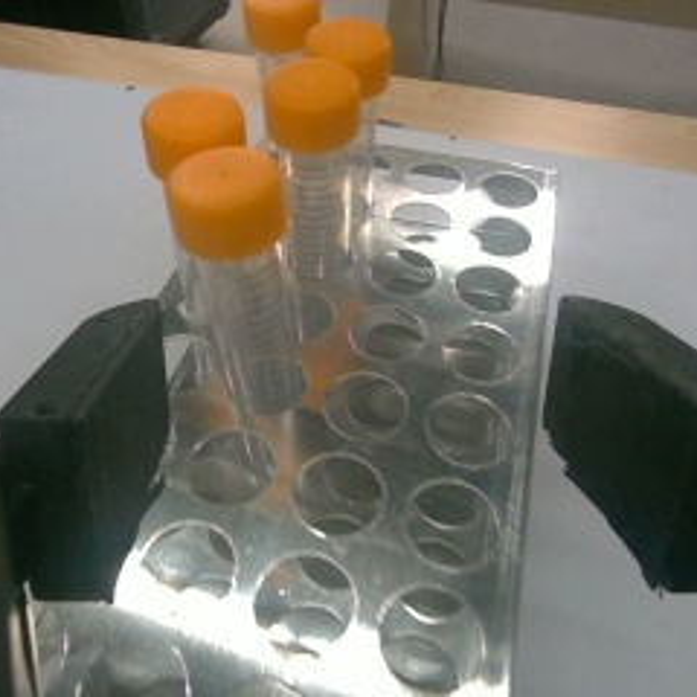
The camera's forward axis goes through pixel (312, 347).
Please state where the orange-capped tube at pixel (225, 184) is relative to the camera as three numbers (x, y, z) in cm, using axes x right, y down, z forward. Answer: (-1.5, -2.7, 10.5)
